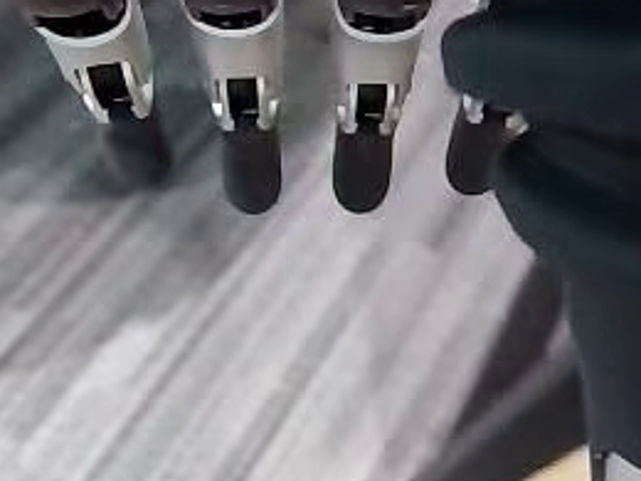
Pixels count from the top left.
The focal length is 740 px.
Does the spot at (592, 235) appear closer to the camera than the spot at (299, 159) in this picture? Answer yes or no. yes
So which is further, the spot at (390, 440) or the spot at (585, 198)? the spot at (390, 440)
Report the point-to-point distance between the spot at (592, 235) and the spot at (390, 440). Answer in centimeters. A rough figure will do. 60 centimetres
